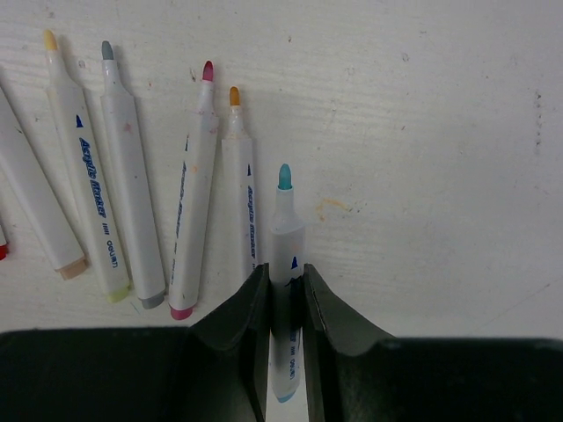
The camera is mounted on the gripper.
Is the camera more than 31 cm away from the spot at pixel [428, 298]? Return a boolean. false
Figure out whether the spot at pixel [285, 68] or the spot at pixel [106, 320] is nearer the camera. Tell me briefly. Closer: the spot at pixel [285, 68]
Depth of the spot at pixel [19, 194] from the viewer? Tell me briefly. 13.9 cm or so.
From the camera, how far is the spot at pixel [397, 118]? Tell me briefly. Around 15.2 cm.
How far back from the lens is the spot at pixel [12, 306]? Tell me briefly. That's 15.9 cm.
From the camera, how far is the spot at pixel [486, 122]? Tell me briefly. 15.6 cm, roughly.
